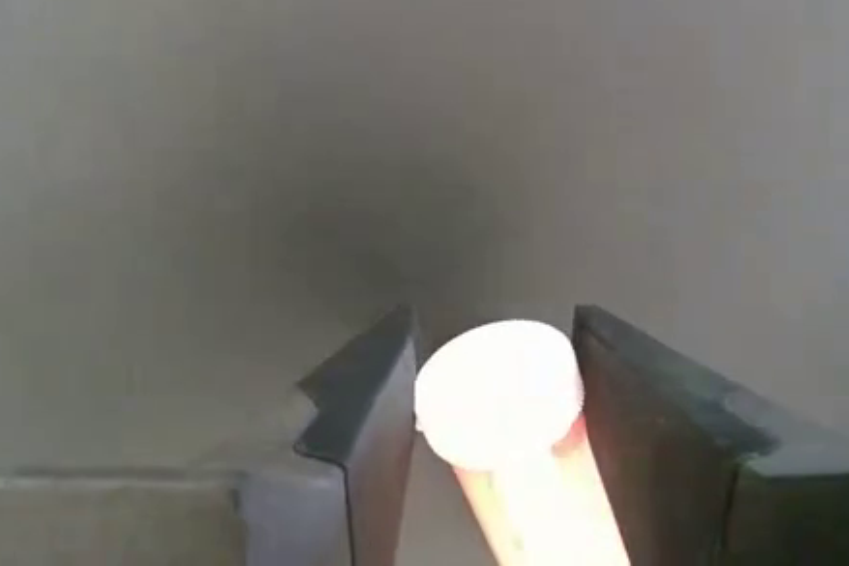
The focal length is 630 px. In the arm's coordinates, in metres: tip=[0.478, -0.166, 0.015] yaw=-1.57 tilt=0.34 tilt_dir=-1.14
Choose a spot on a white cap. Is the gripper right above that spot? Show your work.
White cap: pixel (494, 393)
Going straight down, the gripper lands at: (493, 333)
Offset right in the image: about -0.006 m
Offset up in the image: about -0.004 m
Image right, in the arm's axes = (cos(yaw), sin(yaw)) = (cos(-1.57), sin(-1.57)) = (0.001, -1.000)
Image up, in the arm's axes = (-sin(yaw), cos(yaw)) = (1.000, 0.001)
Move = offset right * image right + offset up * image up = -0.006 * (0.001, -1.000) + (-0.004) * (1.000, 0.001) = (-0.004, 0.006) m
New position = tip + move = (0.478, -0.166) + (-0.004, 0.006) = (0.474, -0.160) m
Distance to move = sqrt((-0.004)^2 + 0.006^2) = 0.007 m
Lined up (within 0.02 m)? 0.007 < 0.02, so yes
